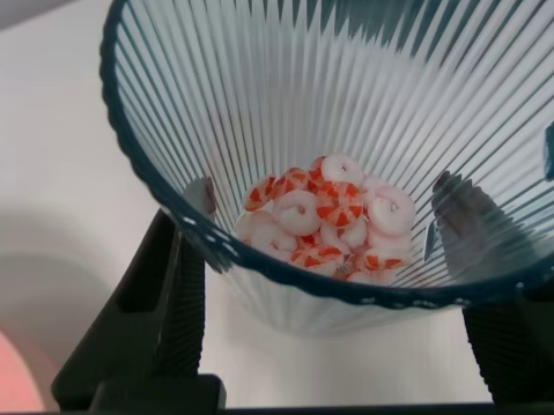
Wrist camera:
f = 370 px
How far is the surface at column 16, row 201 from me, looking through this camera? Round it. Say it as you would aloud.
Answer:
Twenty-three centimetres
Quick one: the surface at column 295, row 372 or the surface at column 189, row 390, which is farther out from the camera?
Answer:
The surface at column 295, row 372
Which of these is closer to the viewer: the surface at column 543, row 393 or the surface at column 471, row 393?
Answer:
The surface at column 543, row 393
